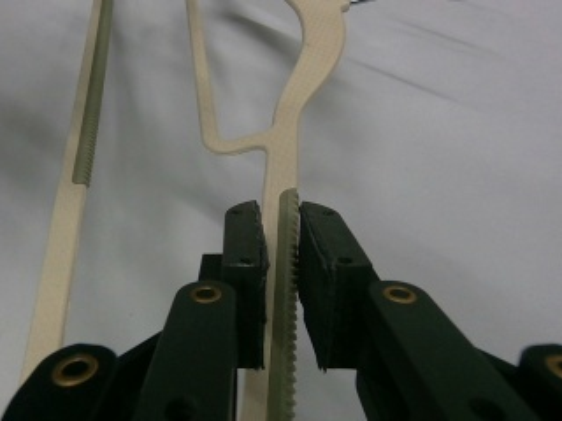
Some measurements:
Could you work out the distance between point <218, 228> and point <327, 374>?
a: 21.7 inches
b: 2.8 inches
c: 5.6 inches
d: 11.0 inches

b

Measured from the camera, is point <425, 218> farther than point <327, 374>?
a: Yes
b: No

a

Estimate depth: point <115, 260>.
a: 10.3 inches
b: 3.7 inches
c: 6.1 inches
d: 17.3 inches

c

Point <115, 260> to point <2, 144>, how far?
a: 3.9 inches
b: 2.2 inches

a

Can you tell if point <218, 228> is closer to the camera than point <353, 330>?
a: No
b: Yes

a

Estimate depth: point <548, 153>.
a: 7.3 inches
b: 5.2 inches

a

